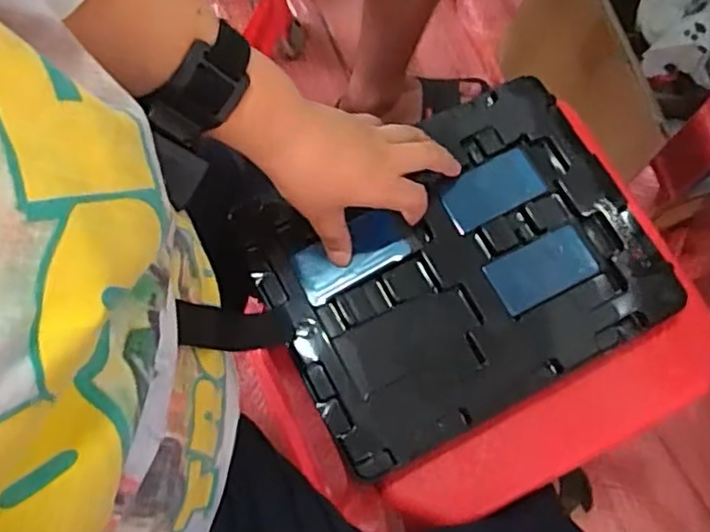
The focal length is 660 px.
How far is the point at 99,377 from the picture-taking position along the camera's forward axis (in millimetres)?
228

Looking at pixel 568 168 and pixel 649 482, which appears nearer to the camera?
pixel 568 168

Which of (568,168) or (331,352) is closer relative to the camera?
(331,352)

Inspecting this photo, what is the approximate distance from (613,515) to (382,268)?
0.614m

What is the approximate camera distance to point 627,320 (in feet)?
1.559

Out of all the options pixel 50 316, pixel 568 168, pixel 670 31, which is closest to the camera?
pixel 50 316

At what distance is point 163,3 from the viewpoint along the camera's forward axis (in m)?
0.315

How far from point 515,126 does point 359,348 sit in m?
0.215

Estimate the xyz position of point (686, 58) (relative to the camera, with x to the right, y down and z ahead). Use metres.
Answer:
(0.394, -0.247, 0.782)

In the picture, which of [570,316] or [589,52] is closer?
[570,316]

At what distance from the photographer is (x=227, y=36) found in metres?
0.348

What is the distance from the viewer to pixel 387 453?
44.0 cm

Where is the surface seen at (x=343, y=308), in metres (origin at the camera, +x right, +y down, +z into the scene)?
(-0.009, 0.030, 0.473)

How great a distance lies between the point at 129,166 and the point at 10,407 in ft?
0.261

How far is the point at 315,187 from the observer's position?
0.403 m

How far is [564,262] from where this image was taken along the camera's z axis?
48.7 cm

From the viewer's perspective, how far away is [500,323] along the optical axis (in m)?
0.474

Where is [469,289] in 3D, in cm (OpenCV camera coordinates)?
(8.4, 1.7, 48.0)

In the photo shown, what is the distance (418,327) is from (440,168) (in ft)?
0.377

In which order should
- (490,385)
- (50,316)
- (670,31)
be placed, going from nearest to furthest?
(50,316)
(490,385)
(670,31)

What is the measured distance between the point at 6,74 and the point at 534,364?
385 millimetres

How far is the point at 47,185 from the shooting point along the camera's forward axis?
0.588 feet

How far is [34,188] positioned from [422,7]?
0.873 m
